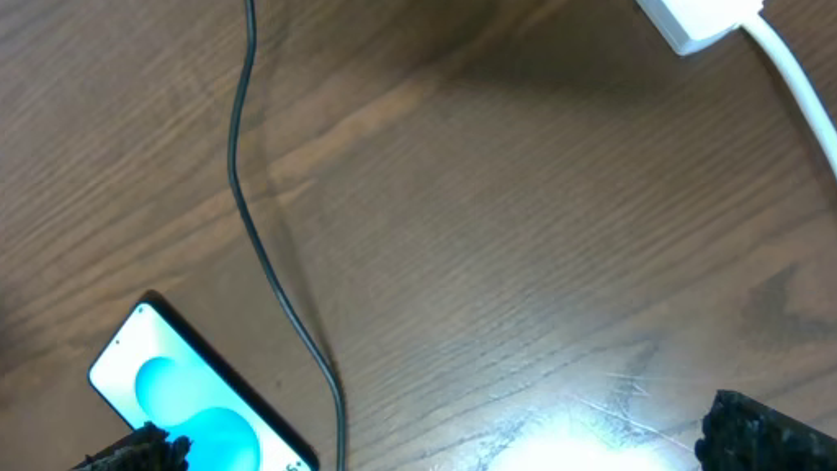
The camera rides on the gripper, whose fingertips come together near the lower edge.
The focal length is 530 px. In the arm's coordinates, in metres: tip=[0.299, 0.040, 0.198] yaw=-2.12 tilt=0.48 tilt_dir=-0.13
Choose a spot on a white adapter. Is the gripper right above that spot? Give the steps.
White adapter: pixel (697, 5)
Going straight down, the gripper lands at: (496, 332)
Error right in the picture ≈ 0.094 m
Error up in the picture ≈ 0.160 m
Picture right, in the arm's axes = (cos(yaw), sin(yaw)) = (cos(-2.12), sin(-2.12)) = (-0.522, -0.853)
Picture up, in the arm's axes = (-sin(yaw), cos(yaw)) = (0.853, -0.522)
Move = error right × picture right + error up × picture up = 0.094 × (-0.522, -0.853) + 0.160 × (0.853, -0.522) = (0.087, -0.164) m
Target = tip + move = (0.299, 0.040) + (0.087, -0.164) = (0.386, -0.124) m
Length of the move = √(0.087² + (-0.164)²) = 0.186 m
Lined up (within 0.02 m)? 0.186 ≥ 0.02, so no
